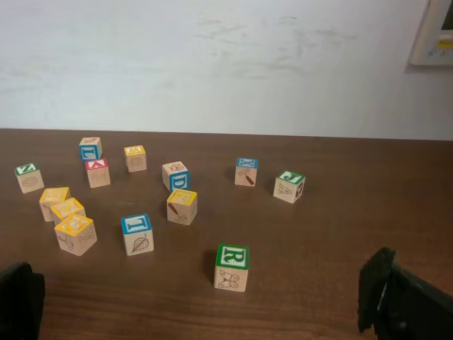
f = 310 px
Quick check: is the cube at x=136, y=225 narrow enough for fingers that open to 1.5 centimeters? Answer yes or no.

No

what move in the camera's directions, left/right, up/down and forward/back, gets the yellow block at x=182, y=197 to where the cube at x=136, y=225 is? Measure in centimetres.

left: 5.0; down: 2.6; back: 4.5

